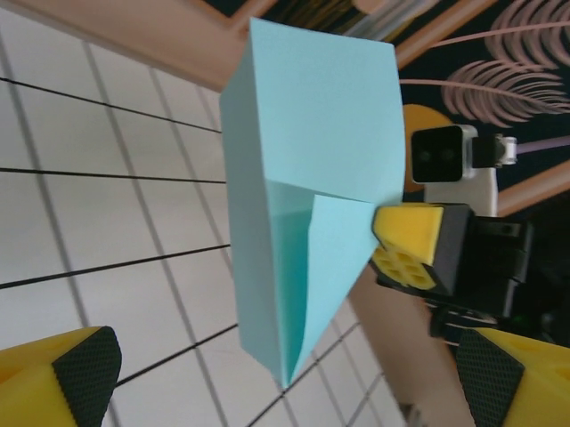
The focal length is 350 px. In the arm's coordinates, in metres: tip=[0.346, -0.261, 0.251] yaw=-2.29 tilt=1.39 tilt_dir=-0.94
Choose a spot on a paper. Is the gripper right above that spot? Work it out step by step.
Paper: at (303, 160)
Where the gripper would land: below the picture
Error right in the picture ≈ 0.019 m
Error up in the picture ≈ 0.111 m
Picture right, in the arm's axes = (cos(yaw), sin(yaw)) = (cos(-2.29), sin(-2.29)) = (-0.659, -0.752)
Picture up, in the arm's axes = (-sin(yaw), cos(yaw)) = (0.752, -0.659)
Move = error right * picture right + error up * picture up = 0.019 * (-0.659, -0.752) + 0.111 * (0.752, -0.659) = (0.071, -0.087) m
Target = tip + move = (0.346, -0.261) + (0.071, -0.087) = (0.417, -0.348) m
Distance to move = sqrt(0.071^2 + (-0.087)^2) = 0.112 m
Lined up (within 0.02 m)? 0.112 >= 0.02, so no
